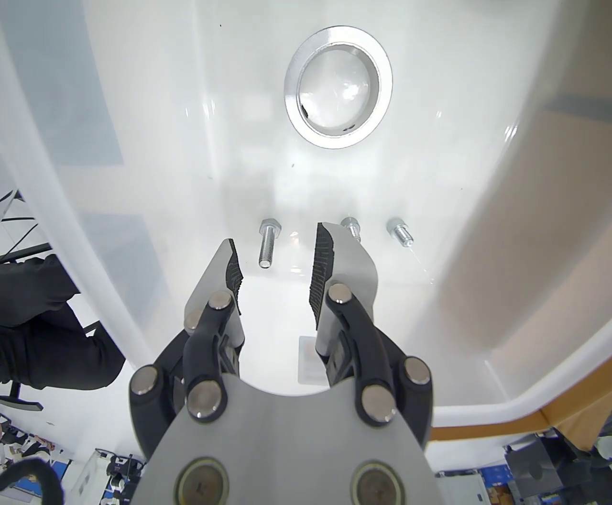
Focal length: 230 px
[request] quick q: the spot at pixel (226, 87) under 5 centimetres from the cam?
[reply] Nope
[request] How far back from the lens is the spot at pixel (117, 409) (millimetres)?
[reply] I'd say 2105 millimetres.
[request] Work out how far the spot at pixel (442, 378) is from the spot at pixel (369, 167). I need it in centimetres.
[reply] My estimate is 14 centimetres.
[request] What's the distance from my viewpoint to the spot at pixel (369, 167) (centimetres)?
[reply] Roughly 14 centimetres from the viewpoint.
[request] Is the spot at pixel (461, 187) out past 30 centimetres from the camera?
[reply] Nope
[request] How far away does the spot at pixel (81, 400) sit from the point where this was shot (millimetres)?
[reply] 2120 millimetres, roughly.
